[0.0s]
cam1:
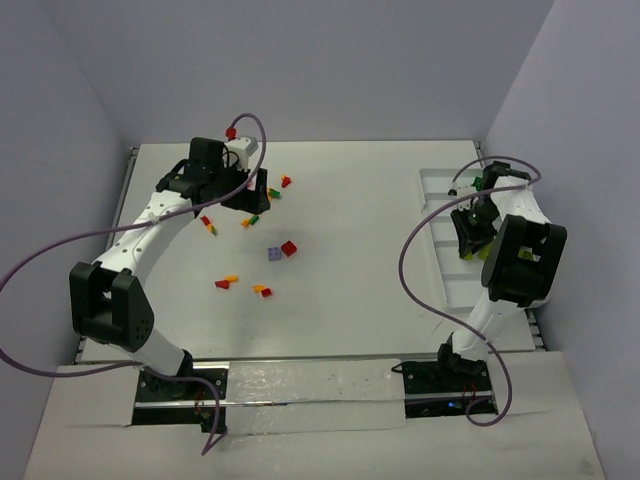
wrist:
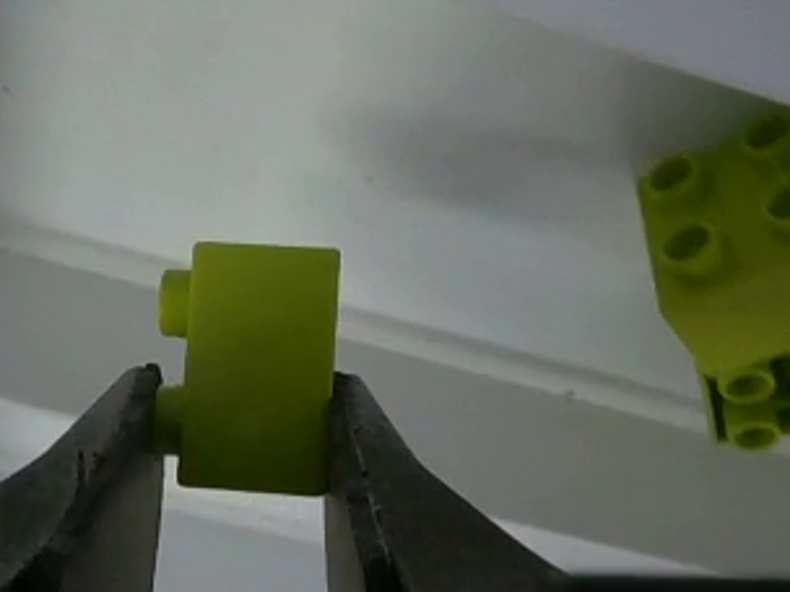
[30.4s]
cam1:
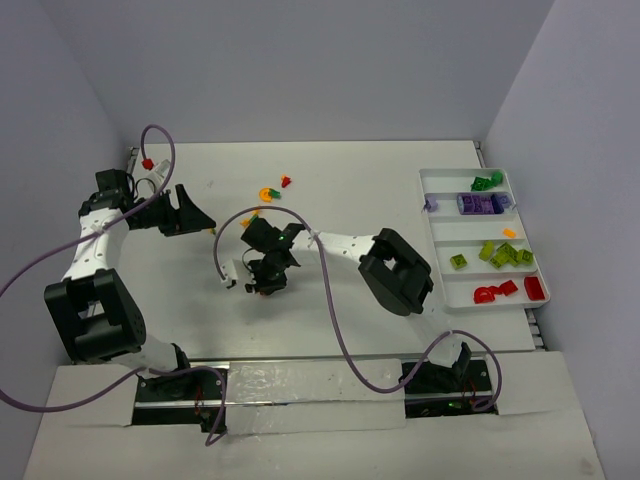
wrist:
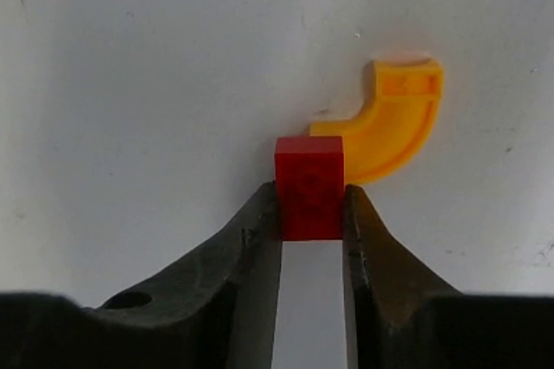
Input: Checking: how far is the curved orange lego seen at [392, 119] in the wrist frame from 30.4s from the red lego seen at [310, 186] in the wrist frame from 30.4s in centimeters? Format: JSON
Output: {"result_cm": 2.8}
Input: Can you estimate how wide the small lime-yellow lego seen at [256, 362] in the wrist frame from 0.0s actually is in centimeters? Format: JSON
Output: {"result_cm": 2.0}
